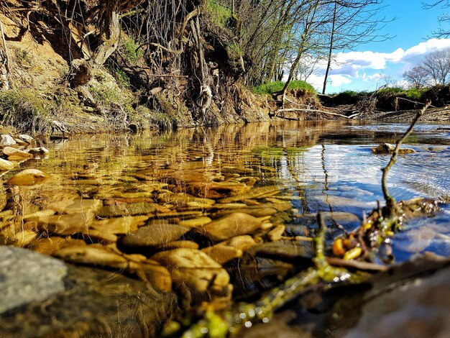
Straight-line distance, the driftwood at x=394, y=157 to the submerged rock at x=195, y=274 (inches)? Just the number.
15.7
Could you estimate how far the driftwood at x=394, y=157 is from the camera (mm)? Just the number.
567
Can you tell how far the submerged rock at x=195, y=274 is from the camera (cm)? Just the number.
49.6
